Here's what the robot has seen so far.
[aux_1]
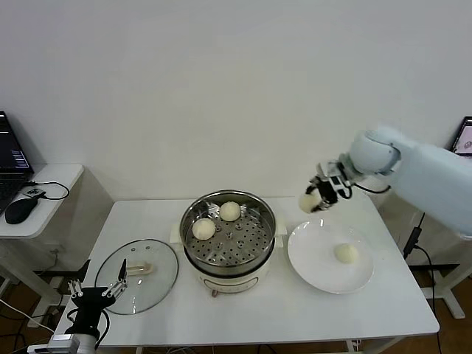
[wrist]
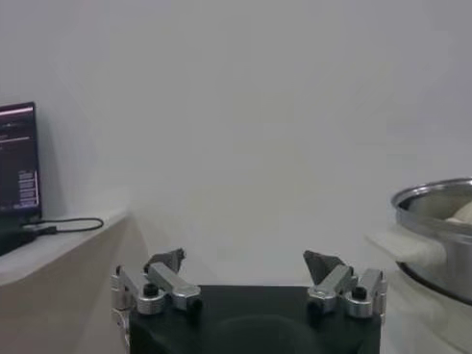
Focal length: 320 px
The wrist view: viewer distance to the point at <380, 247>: 34.1 cm
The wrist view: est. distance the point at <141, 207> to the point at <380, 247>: 52.8 cm
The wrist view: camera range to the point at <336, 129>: 66.0 cm
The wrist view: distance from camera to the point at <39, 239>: 51.4 cm
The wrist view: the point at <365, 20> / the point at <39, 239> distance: 72.8 cm
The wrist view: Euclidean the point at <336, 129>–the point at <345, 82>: 9.7 cm
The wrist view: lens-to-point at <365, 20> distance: 63.7 cm
